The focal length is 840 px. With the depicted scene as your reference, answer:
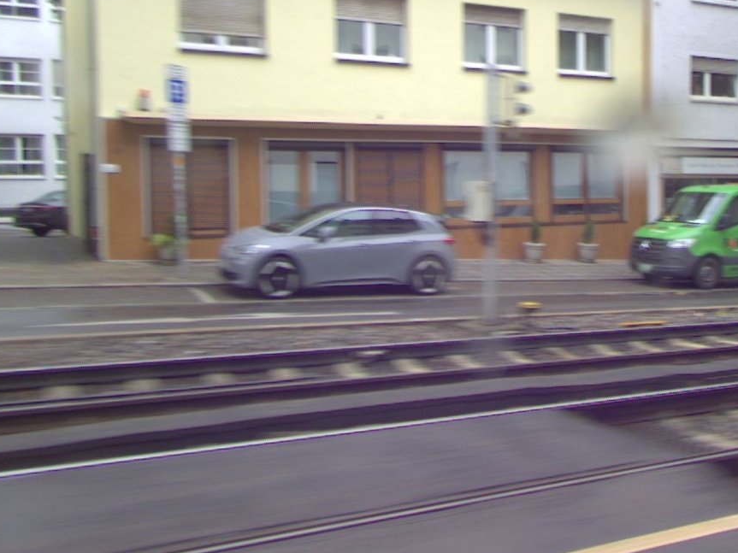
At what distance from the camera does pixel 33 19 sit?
1506 inches

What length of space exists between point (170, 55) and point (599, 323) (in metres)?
11.3

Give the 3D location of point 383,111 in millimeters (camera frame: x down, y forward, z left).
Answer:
(-3706, 19556, -355)

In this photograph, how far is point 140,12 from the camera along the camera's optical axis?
1740cm

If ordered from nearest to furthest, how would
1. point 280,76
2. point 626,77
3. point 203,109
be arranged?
1. point 203,109
2. point 280,76
3. point 626,77

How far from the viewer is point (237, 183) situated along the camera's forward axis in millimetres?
18385

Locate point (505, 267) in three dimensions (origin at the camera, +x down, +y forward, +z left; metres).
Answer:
(-0.18, 18.35, -3.01)

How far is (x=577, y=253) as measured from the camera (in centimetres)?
2155

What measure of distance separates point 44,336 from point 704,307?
8.99m

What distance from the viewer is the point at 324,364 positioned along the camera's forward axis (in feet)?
28.2

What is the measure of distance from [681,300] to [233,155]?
1002 centimetres

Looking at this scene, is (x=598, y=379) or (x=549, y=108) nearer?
(x=598, y=379)

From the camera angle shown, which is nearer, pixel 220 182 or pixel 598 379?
pixel 598 379

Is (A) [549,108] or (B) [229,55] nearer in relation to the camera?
(B) [229,55]

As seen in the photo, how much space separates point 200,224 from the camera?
60.0ft

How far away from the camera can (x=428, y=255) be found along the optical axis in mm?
15370

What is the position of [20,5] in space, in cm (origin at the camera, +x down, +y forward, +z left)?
(-1139, 3816, 1502)

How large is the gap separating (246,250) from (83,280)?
2.76 metres

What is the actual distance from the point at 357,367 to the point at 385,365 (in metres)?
0.39

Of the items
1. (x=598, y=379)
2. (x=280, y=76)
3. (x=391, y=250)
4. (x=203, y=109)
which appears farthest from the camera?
(x=280, y=76)

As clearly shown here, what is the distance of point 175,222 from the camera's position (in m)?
17.4

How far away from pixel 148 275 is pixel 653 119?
557 inches

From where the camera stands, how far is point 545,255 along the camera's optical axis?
20.9 metres
